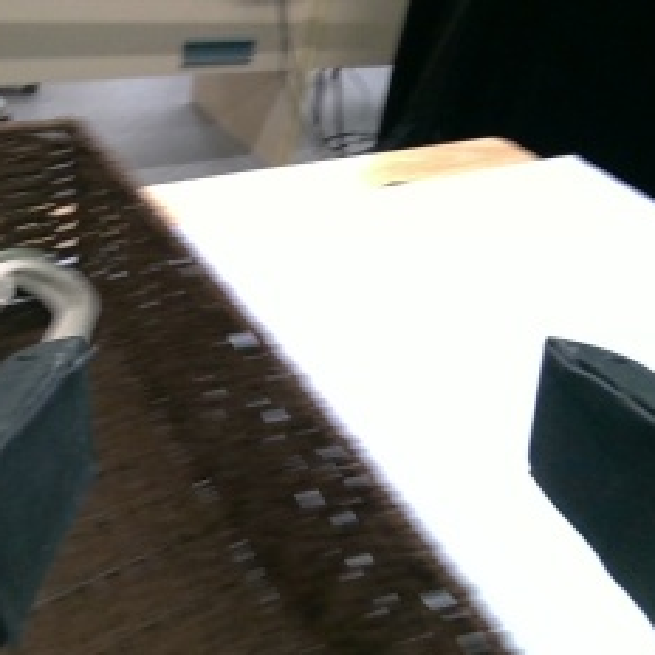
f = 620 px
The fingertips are 18.3 cm off the tabletop.
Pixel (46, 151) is 10.6 cm above the tabletop.
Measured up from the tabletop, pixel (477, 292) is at 0.0 cm.
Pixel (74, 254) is 4.1 cm above the tabletop.
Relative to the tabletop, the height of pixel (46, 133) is 11.6 cm.
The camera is 26.2 cm above the tabletop.
